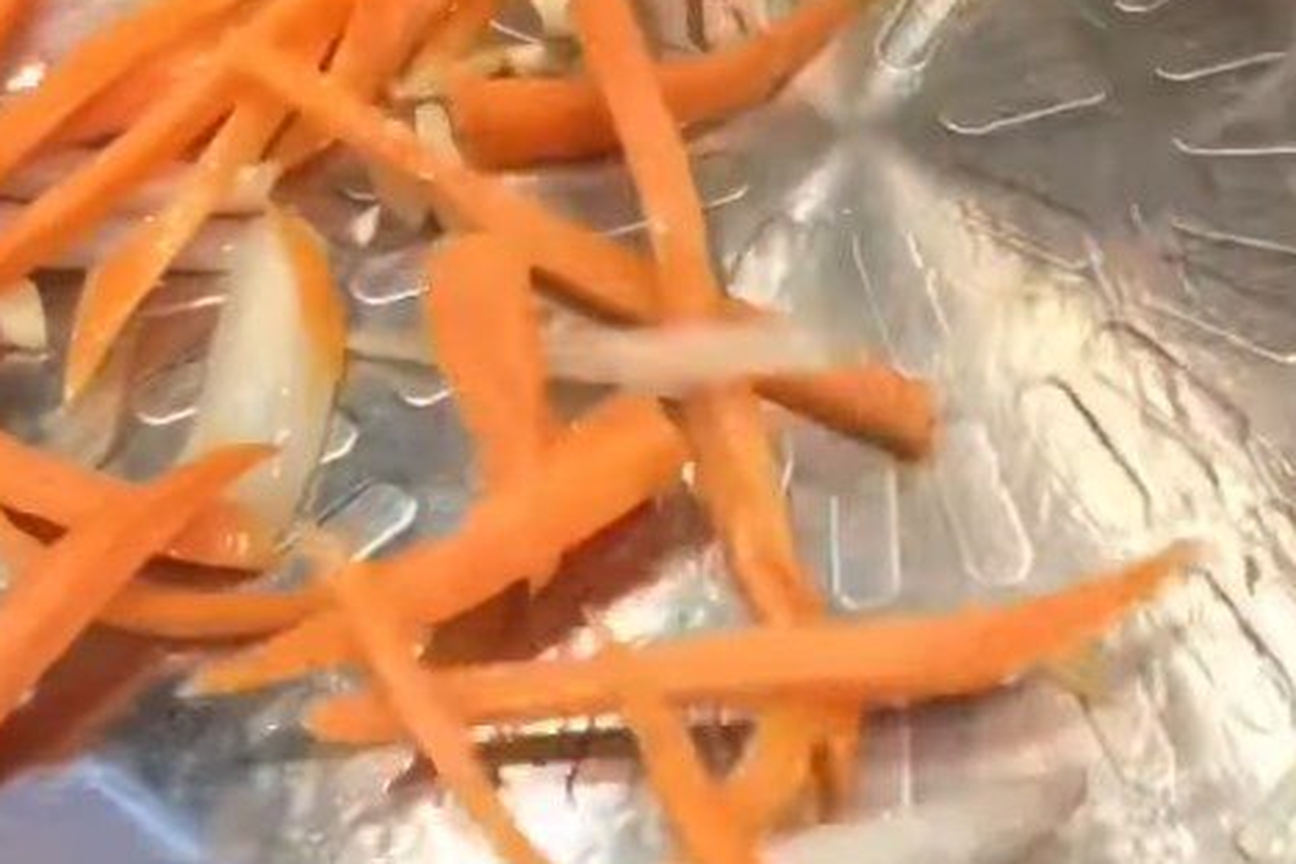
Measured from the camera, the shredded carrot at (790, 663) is 0.28 m away.
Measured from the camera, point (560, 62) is 0.32 m away.
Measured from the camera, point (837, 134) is 0.32 m away.
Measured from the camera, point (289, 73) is 0.30 m away.
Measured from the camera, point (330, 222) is 0.31 m away.
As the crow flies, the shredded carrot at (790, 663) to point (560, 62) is 0.06 m.
